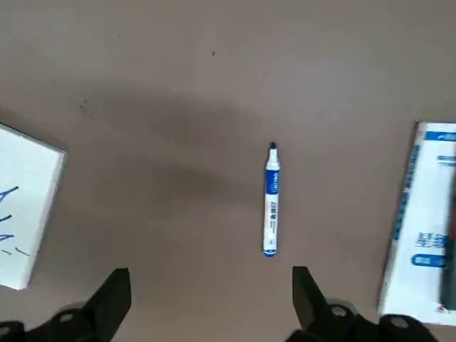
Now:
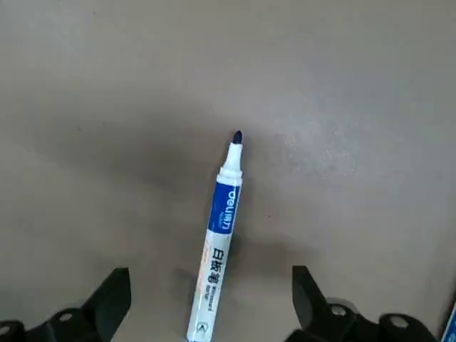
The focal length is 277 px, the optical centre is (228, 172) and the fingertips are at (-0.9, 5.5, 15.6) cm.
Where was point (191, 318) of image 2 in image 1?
[265, 237]
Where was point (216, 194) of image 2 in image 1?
[266, 175]
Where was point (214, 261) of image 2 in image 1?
[272, 208]
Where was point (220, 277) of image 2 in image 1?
[276, 216]
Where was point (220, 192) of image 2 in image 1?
[269, 174]
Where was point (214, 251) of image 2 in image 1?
[271, 203]
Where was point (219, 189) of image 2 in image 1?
[269, 172]
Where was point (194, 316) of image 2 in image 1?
[267, 236]
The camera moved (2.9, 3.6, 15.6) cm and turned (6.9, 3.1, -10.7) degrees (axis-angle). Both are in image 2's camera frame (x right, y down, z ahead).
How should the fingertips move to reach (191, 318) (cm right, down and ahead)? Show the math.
Match in image 1: (265, 237)
Lens distortion: small
Corrected for the turn = (265, 237) rotated by (-6.9, -3.1, 10.7) degrees = (235, 277)
Disparity in x = 235 - 191 = 44 px
Pixels from centre = 235 - 228 = 7 px
Depth = (focal length · move right - pixels from centre · move ahead) / disparity = (277 · 2.9 - 7 · 15.6) / 44 = (803.3 - 109.2) / 44 = 694.1 / 44 = 15.8 cm
Right of the camera ≈ -2.2 cm
Down from the camera ≈ 8.5 cm
Offset = (right, down, depth) - fingertips = (-2.2, 8.5, 15.8) - (-0.9, 5.5, 15.6) = (-1.3, 3.0, 0.2) cm
Would closing now pinch that exact spot? no
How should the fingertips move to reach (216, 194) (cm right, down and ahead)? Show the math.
Match in image 1: (266, 175)
Lens distortion: small
Corrected for the turn = (266, 175) rotated by (-6.9, -3.1, 10.7) degrees = (247, 214)
Disparity in x = 247 - 216 = 31 px
Pixels from centre = 247 - 228 = 19 px
Depth = (focal length · move right - pixels from centre · move ahead) / disparity = (277 · 2.9 - 19 · 15.6) / 31 = (803.3 - 296.4) / 31 = 506.9 / 31 = 16.4 cm
Right of the camera = (x - centre x) · depth / focal length = (216 - 228) · 16.4 / 277 = -0.7 cm
Down from the camera = (y - centre y) · depth / focal length = (194 - 172) · 16.4 / 277 = 1.3 cm
Offset = (right, down, depth) - fingertips = (-0.7, 1.3, 16.4) - (-0.9, 5.5, 15.6) = (0.2, -4.2, 0.8) cm
Would closing now pinch that exact spot? no
